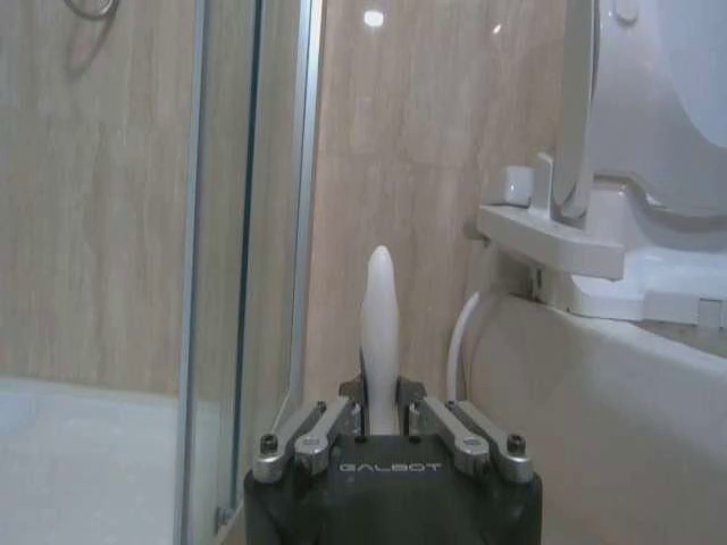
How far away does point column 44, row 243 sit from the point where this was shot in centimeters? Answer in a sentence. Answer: Point column 44, row 243 sits 82.9cm from the camera.
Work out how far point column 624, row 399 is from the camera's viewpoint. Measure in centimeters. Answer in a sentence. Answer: From the viewpoint of this photo, point column 624, row 399 is 37.6cm away.
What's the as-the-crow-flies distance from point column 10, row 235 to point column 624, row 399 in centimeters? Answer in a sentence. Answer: distance from point column 10, row 235 to point column 624, row 399 is roughly 117.0cm
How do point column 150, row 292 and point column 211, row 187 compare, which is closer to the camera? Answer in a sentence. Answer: Point column 150, row 292 and point column 211, row 187 differ in depth, and the closer of them is point column 211, row 187.
